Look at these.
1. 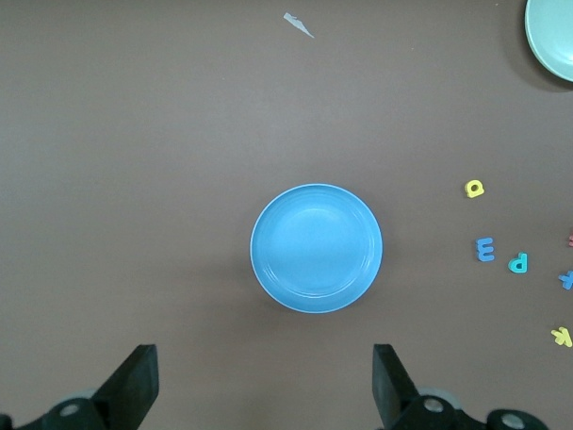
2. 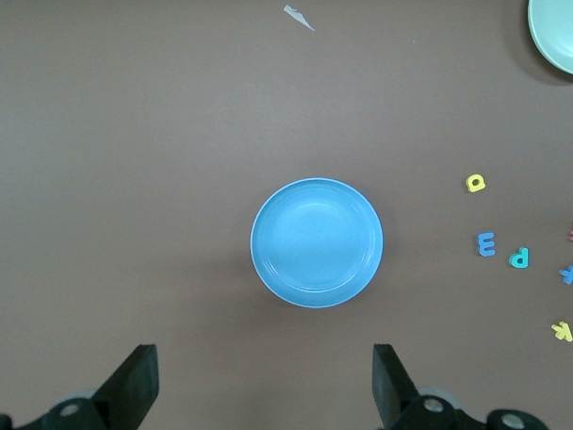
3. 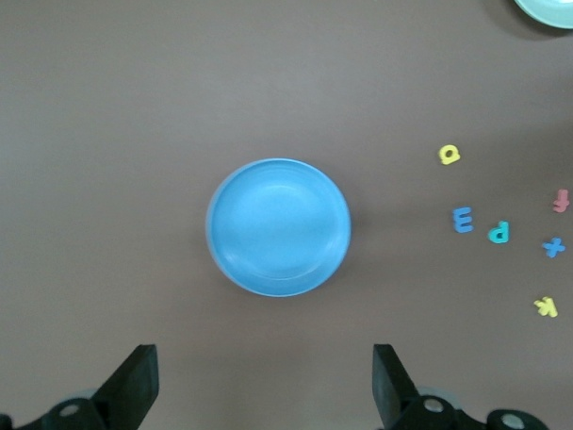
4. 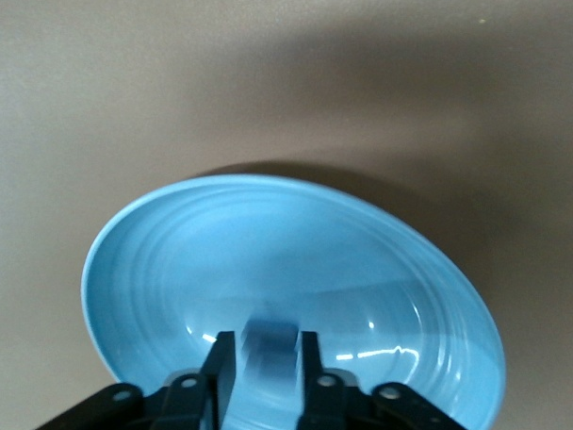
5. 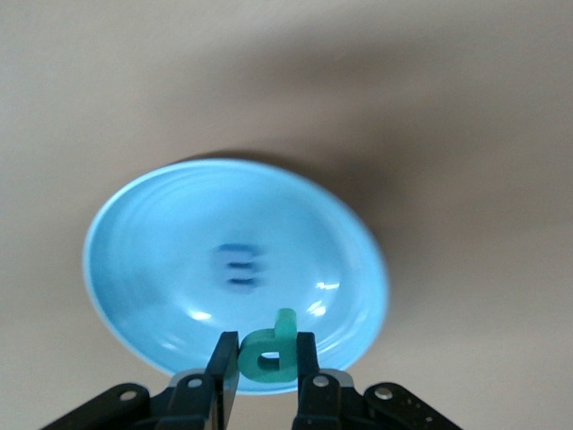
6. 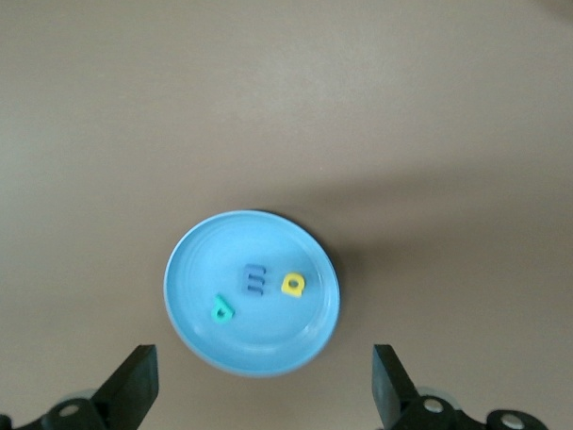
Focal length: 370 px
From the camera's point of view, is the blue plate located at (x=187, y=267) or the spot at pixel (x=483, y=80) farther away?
The blue plate located at (x=187, y=267)
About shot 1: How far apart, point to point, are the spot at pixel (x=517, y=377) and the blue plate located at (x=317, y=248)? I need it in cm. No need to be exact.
Roughly 39 cm
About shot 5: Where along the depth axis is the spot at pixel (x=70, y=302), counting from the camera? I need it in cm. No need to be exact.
Roughly 29 cm
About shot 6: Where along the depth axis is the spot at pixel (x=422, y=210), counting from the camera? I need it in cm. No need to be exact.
Roughly 38 cm
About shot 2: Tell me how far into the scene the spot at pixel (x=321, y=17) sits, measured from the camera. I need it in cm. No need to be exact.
Roughly 53 cm
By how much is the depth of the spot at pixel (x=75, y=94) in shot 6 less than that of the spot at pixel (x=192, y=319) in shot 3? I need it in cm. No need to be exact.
16 cm
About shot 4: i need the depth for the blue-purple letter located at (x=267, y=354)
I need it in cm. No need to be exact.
Roughly 19 cm
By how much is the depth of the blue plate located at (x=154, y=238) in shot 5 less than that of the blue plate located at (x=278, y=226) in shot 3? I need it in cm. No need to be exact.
28 cm
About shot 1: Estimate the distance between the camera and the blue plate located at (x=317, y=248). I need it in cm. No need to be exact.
Roughly 56 cm
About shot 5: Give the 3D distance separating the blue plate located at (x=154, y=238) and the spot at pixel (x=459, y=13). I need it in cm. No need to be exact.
Roughly 21 cm
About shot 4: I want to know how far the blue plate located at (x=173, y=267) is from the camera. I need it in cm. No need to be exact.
Roughly 17 cm
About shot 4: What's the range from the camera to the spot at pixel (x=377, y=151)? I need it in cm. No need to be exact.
Roughly 13 cm
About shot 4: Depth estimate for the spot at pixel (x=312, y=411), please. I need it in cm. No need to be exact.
Roughly 10 cm
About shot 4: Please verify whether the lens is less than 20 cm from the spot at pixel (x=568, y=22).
Yes
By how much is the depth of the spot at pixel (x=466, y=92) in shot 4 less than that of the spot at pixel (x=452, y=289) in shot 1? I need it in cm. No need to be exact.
45 cm
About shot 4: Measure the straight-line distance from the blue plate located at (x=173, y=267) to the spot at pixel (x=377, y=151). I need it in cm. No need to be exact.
Roughly 11 cm
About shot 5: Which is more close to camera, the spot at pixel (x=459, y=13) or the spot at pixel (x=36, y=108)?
The spot at pixel (x=459, y=13)
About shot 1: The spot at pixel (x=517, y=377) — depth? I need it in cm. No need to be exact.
Roughly 59 cm
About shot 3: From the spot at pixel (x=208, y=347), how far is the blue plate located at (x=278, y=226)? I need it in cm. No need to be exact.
Roughly 22 cm
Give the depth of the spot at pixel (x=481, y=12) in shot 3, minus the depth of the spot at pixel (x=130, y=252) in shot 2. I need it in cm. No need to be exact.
-9 cm
